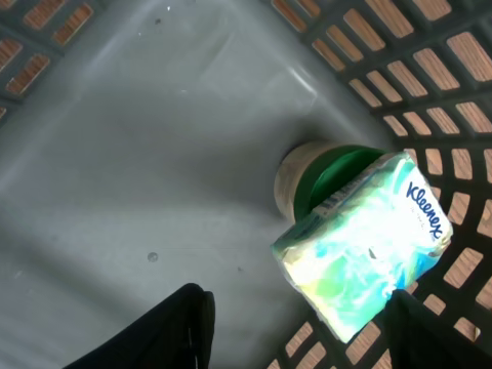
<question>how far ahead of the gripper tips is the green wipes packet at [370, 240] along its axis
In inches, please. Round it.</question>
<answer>roughly 2 in</answer>
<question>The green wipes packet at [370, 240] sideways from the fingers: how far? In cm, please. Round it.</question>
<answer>right 3 cm</answer>
